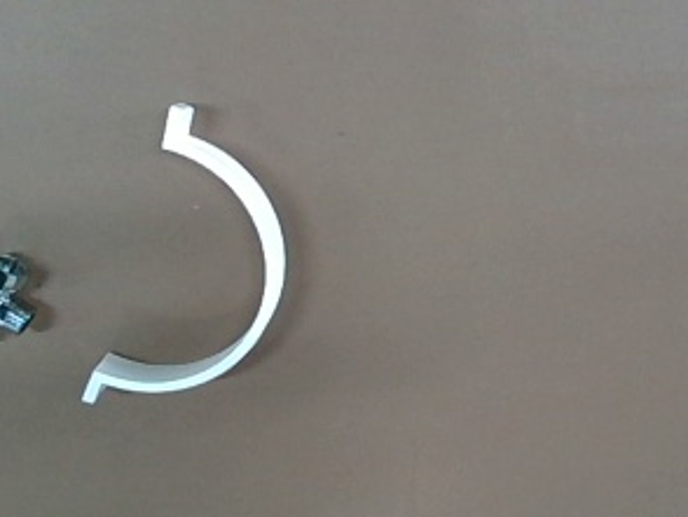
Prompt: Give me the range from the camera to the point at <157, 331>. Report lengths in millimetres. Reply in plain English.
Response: The camera is separated from the point at <157, 331> by 589 millimetres.

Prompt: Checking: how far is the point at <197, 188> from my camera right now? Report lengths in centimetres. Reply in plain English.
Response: Seen from the camera, the point at <197, 188> lies at a depth of 56.3 centimetres.

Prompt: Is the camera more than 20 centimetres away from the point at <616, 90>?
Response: Yep.

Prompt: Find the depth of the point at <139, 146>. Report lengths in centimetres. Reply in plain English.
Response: The estimated depth of the point at <139, 146> from the camera is 56.0 centimetres.

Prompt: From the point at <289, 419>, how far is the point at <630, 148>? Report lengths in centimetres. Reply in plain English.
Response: Measured in 3D, the distance from the point at <289, 419> to the point at <630, 148> is 27.4 centimetres.

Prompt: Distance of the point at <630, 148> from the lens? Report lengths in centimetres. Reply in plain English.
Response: The point at <630, 148> sits 52.5 centimetres from the camera.

